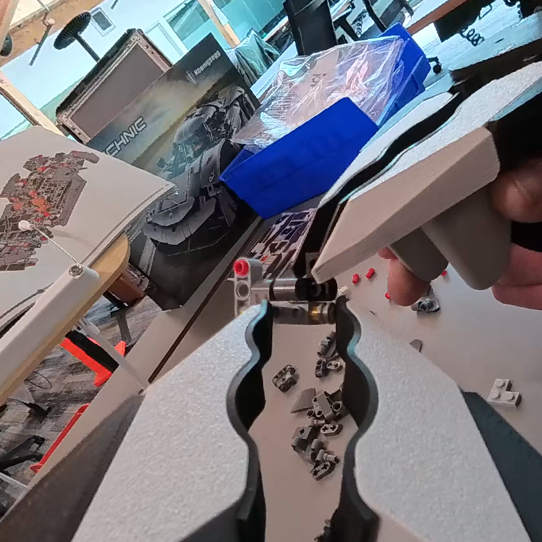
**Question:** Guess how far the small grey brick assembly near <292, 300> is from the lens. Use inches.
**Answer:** 6.0 inches

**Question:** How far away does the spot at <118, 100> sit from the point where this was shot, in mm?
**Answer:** 1052 millimetres

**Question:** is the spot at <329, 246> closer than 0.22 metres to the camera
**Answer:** yes

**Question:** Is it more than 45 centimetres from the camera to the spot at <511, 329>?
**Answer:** no

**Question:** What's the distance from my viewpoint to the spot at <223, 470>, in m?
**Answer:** 0.072 metres

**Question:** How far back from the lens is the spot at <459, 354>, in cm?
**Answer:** 27.9 centimetres

